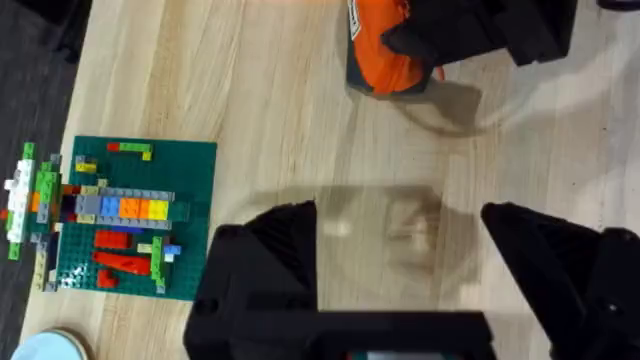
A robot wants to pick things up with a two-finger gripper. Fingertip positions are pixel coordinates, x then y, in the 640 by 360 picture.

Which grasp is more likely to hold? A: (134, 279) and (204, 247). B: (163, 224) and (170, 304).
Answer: B

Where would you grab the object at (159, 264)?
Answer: [[144, 240], [185, 269]]

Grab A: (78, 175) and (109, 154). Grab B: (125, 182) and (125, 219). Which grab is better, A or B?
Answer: A

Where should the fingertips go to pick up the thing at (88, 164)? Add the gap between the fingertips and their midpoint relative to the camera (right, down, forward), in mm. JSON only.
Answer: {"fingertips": [[91, 183], [99, 148]], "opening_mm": 38, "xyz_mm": [-234, -18, 385]}

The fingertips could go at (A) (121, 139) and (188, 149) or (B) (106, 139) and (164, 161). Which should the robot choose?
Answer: B

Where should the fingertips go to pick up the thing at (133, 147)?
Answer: [[130, 164], [138, 134]]

